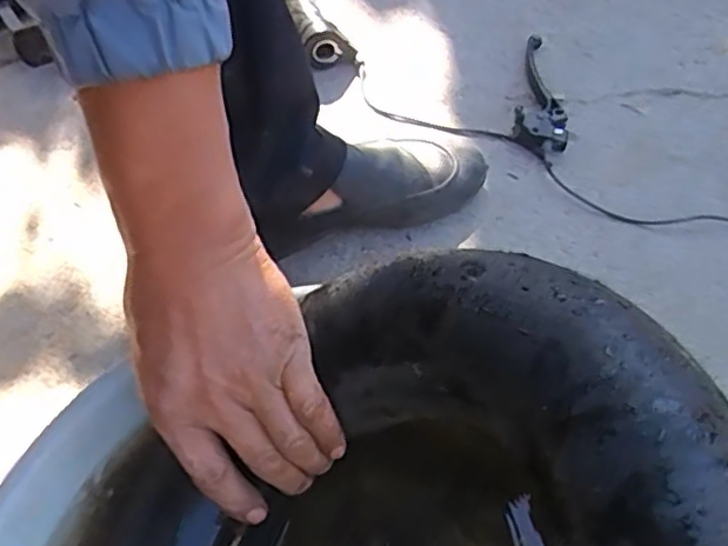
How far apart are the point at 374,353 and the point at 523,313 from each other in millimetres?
88

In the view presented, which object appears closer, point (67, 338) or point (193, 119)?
point (193, 119)

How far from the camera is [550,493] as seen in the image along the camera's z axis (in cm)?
24.9

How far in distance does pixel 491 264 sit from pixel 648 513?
0.138 meters

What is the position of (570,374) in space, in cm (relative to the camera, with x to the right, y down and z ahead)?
(8.2, 4.0, 25.5)

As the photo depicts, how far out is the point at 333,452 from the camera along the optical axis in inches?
14.50

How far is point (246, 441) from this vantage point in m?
0.349

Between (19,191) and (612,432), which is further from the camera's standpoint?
(19,191)

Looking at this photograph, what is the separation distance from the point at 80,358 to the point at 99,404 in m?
0.190

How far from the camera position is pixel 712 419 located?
0.756 feet

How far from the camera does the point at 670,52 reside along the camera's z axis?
28.81 inches

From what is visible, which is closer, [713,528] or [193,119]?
[713,528]

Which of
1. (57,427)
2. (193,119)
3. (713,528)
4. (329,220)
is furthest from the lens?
(329,220)

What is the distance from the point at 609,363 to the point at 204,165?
0.681ft

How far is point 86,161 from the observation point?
700mm

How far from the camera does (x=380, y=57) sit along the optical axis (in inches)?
29.24

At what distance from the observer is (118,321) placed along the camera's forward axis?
603 mm

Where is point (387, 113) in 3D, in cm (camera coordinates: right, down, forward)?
(2.7, -16.7, 70.7)

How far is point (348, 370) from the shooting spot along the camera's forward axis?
34.9 centimetres

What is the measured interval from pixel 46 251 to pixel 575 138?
520 millimetres

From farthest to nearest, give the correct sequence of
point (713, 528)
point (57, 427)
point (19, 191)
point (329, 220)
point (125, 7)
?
point (19, 191), point (329, 220), point (57, 427), point (125, 7), point (713, 528)

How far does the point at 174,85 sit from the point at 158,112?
1.4 cm

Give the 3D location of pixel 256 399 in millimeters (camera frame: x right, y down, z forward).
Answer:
(-52, 64, 344)
